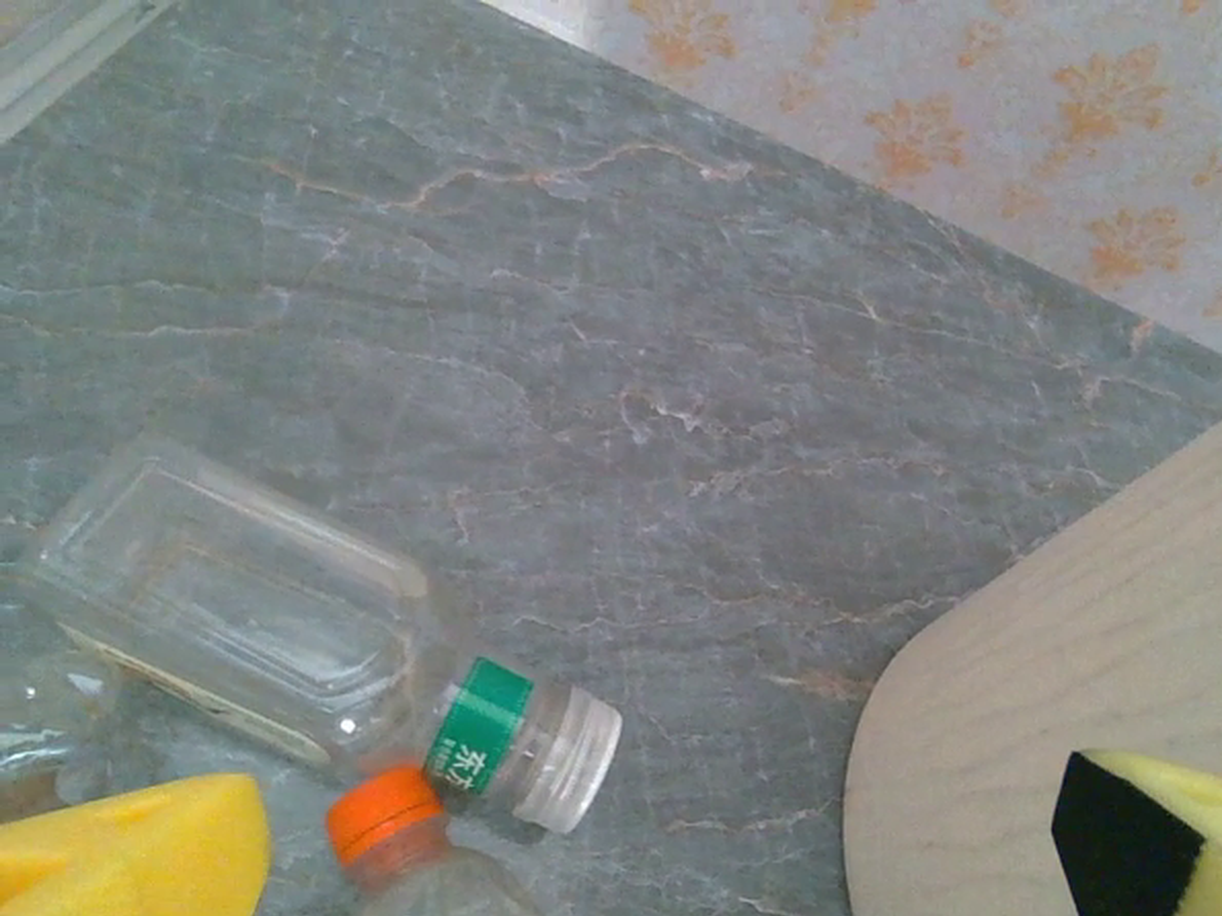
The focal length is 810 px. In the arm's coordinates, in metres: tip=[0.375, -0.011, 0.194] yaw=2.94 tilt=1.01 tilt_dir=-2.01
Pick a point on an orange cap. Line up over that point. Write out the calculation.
Orange cap: at (391, 822)
Where the gripper would land: (481, 883)
Offset right in the image ≈ -0.024 m
Offset up in the image ≈ 0.016 m
Image right, in the arm's axes = (cos(yaw), sin(yaw)) = (cos(2.94), sin(2.94)) = (-0.980, 0.200)
Image up, in the arm's axes = (-sin(yaw), cos(yaw)) = (-0.200, -0.980)
Move = offset right × image right + offset up × image up = -0.024 × (-0.980, 0.200) + 0.016 × (-0.200, -0.980) = (0.020, -0.020) m
New position = tip + move = (0.375, -0.011) + (0.020, -0.020) = (0.395, -0.031) m
Distance to move = √(0.020² + (-0.020)²) = 0.028 m
Lined up before moving (within 0.02 m)? 0.028 ≥ 0.02, so no
